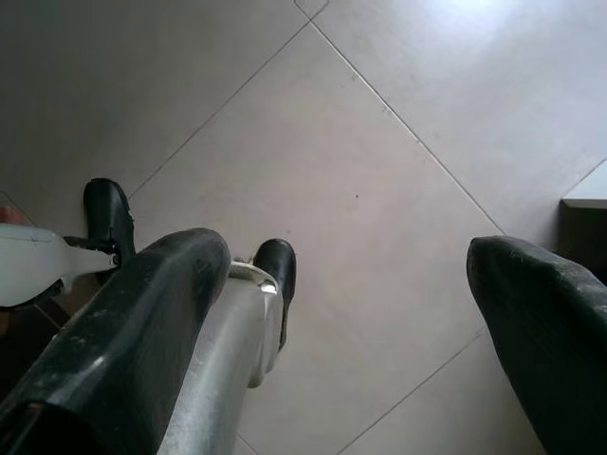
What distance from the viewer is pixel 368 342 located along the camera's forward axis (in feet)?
2.165

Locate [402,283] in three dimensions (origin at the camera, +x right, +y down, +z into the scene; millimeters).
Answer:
(168, 101, 649)

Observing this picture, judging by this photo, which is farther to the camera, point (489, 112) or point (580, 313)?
point (489, 112)

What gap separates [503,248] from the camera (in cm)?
8.7

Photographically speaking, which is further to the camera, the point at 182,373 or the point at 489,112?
the point at 489,112

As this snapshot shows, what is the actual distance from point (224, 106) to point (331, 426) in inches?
22.98

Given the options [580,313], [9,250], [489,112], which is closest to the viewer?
[580,313]

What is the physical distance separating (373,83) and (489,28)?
21.2cm

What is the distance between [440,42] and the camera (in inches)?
24.34

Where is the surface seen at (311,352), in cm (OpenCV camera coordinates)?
(1.4, 22.2, 66.6)

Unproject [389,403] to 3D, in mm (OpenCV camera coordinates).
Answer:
(150, 314, 668)

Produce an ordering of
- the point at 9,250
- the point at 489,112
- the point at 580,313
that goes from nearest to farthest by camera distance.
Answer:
the point at 580,313 < the point at 9,250 < the point at 489,112

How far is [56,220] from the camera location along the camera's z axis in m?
0.667

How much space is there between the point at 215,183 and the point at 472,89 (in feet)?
1.477

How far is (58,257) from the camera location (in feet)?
1.408

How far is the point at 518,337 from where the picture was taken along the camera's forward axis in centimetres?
7.9

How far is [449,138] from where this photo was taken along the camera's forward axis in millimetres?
627

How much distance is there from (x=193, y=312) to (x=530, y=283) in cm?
6.8

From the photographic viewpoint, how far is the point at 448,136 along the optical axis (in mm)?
627

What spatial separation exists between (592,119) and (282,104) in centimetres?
50.4

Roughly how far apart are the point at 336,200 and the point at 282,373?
1.037 feet

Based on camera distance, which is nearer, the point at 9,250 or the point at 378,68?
the point at 9,250

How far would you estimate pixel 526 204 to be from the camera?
0.633 meters
